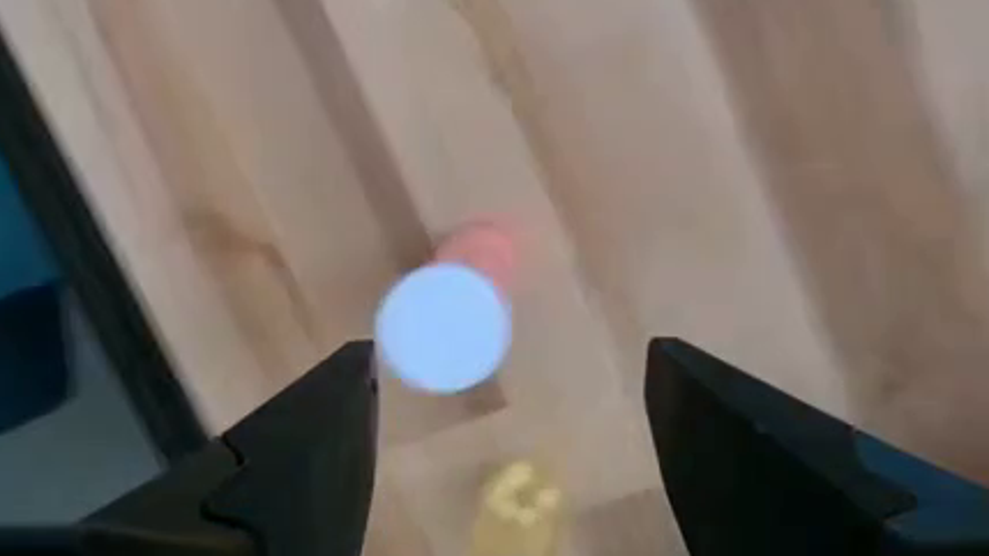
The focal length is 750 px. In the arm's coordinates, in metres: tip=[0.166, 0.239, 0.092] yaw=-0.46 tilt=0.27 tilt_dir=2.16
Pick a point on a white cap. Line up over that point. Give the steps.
White cap: at (446, 310)
Going straight down, the gripper lands at: (578, 229)
Gap right in the image ≈ -0.023 m
Gap up in the image ≈ -0.006 m
Image right, in the arm's axes = (cos(yaw), sin(yaw)) = (cos(-0.46), sin(-0.46)) = (0.896, -0.444)
Image up, in the arm's axes = (-sin(yaw), cos(yaw)) = (0.444, 0.896)
Move = gap right × image right + gap up × image up = -0.023 × (0.896, -0.444) + (-0.006) × (0.444, 0.896) = (-0.023, 0.005) m
Goal = tip + move = (0.166, 0.239) + (-0.023, 0.005) = (0.143, 0.244) m
Distance to move = √((-0.023)² + 0.005²) = 0.024 m
Lined up already (within 0.02 m)? 0.024 ≥ 0.02, so no
